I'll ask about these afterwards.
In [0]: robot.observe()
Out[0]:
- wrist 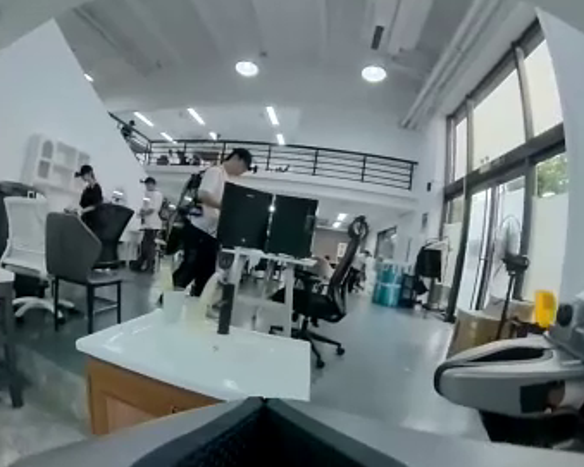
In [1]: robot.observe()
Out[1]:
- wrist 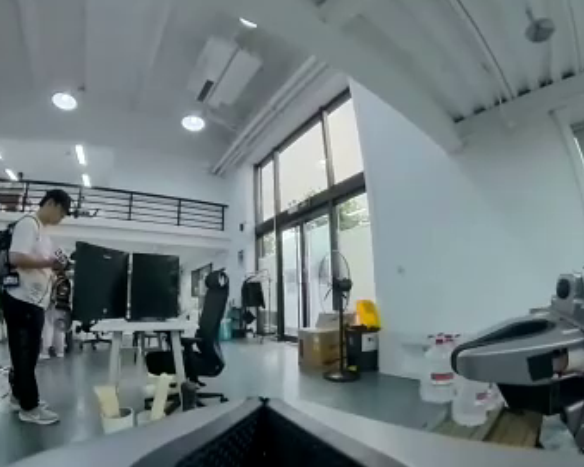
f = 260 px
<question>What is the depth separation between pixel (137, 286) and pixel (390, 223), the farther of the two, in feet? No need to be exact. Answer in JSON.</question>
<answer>{"estimate_ft": 5}</answer>
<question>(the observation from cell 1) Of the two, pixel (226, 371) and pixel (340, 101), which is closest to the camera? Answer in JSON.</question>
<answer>{"estimate": "pixel (226, 371)"}</answer>
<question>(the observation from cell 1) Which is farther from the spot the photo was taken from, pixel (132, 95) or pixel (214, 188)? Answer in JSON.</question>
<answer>{"estimate": "pixel (214, 188)"}</answer>
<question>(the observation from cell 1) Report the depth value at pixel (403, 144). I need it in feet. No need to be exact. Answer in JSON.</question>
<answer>{"estimate_ft": 10}</answer>
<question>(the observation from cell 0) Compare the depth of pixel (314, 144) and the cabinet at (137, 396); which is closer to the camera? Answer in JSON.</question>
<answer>{"estimate": "cabinet at (137, 396)"}</answer>
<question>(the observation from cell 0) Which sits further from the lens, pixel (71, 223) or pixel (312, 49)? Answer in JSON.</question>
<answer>{"estimate": "pixel (312, 49)"}</answer>
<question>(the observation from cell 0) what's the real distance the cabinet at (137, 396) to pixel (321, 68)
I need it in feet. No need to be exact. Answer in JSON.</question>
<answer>{"estimate_ft": 23}</answer>
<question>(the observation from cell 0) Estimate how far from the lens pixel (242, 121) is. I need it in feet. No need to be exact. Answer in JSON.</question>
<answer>{"estimate_ft": 22}</answer>
